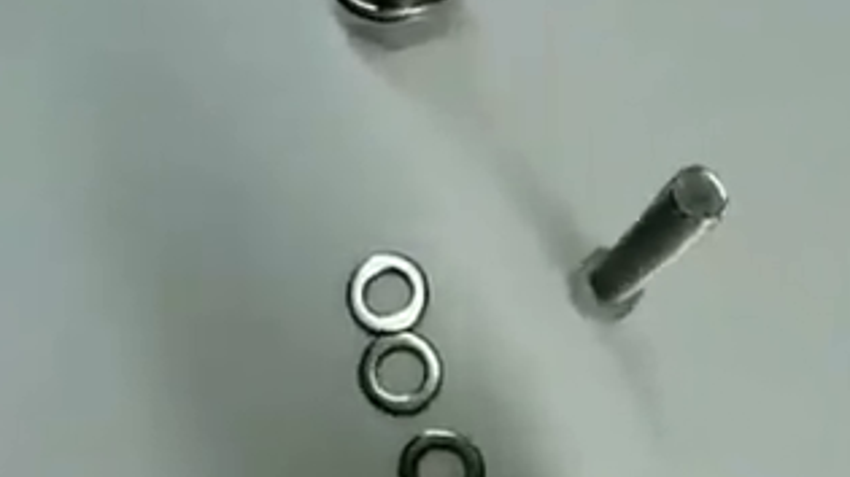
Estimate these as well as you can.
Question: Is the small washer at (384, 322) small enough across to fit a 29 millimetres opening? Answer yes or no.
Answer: yes

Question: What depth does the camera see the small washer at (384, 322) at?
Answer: Roughly 0.134 metres from the viewpoint.

